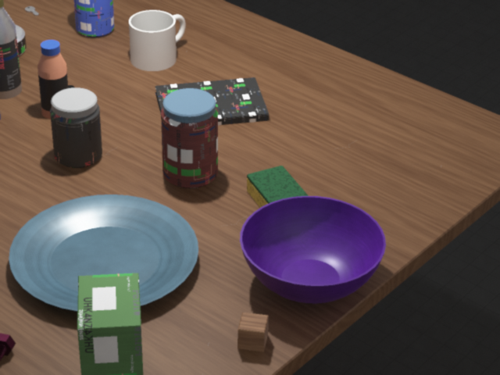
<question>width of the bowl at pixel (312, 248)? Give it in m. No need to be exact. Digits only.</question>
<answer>0.2</answer>
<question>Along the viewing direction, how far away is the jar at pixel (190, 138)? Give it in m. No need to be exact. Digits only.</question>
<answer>1.8</answer>
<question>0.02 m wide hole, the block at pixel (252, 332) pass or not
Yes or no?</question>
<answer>No</answer>
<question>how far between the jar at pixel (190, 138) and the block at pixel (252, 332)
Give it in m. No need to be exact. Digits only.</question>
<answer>0.4</answer>
